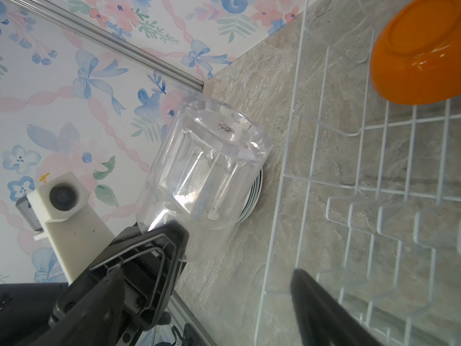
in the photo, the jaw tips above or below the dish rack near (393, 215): below
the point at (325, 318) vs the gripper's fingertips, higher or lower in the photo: lower
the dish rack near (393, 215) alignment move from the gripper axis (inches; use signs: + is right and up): (+9, -3)
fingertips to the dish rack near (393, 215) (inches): 11
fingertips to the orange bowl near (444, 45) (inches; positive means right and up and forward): (+9, +4, +6)
